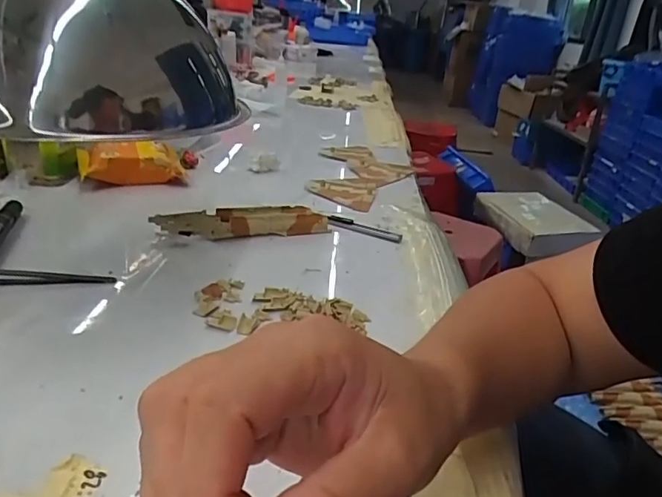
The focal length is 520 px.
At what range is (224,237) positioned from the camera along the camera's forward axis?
0.52 m

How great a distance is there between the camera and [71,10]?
35.9 cm

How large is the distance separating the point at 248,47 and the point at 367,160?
4.797ft

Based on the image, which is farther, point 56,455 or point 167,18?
point 167,18

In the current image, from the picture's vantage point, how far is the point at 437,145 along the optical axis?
2793mm

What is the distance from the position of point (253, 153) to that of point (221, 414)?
2.016 feet

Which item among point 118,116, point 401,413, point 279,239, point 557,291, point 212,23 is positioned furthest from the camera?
point 212,23

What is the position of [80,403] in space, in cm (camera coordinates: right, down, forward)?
(-14.3, 8.9, 30.3)

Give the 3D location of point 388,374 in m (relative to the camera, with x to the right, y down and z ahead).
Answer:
(0.017, 0.038, 0.154)

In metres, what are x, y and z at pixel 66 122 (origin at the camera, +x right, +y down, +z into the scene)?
(-0.175, -0.084, 0.351)

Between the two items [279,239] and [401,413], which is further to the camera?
[279,239]

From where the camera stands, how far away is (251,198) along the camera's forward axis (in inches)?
29.35

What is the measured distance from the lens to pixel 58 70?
345 millimetres

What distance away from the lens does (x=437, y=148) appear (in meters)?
2.79

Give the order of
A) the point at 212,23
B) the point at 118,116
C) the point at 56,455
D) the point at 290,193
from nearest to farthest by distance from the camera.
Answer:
the point at 56,455
the point at 118,116
the point at 290,193
the point at 212,23

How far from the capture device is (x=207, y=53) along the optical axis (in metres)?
0.40

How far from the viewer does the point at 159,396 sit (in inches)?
5.44

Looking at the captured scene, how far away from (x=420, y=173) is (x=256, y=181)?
1.27m

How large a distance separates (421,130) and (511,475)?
2.54 m

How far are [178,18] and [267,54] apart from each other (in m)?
2.01

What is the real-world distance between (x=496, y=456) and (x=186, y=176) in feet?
1.63

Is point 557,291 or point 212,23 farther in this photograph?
point 212,23

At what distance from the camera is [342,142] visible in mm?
1913
